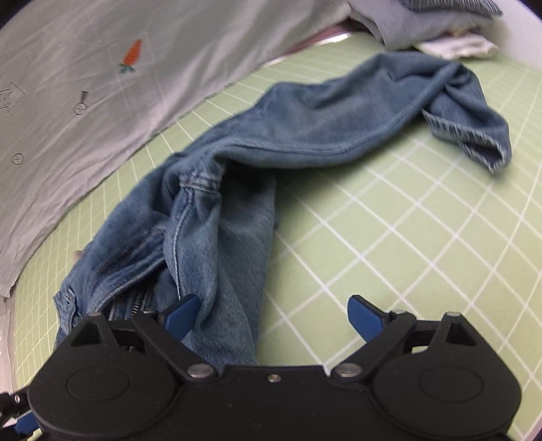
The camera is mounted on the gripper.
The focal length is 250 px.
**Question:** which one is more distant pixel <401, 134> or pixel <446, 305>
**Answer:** pixel <401, 134>

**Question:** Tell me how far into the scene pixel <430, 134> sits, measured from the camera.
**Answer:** 0.235 m

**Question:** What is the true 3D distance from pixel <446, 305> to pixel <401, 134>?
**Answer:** 0.194 m

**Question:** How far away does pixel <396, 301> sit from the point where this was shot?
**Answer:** 0.164 m

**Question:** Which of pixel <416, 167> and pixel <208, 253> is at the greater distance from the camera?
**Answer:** pixel <416, 167>

